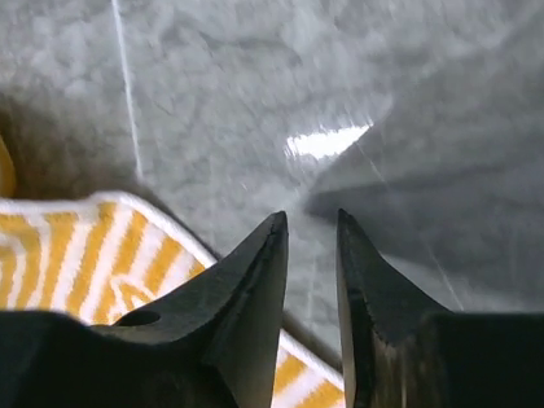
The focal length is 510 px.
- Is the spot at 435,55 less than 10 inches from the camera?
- yes
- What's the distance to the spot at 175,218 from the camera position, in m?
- Somewhere near 0.196 metres.
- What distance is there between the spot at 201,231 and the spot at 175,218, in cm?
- About 1.2 centimetres apart.
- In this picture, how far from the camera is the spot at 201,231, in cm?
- It's roughly 19.1 centimetres from the lens.
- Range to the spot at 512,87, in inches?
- Around 4.1 inches.
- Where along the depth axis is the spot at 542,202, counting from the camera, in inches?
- It's about 4.5 inches away.
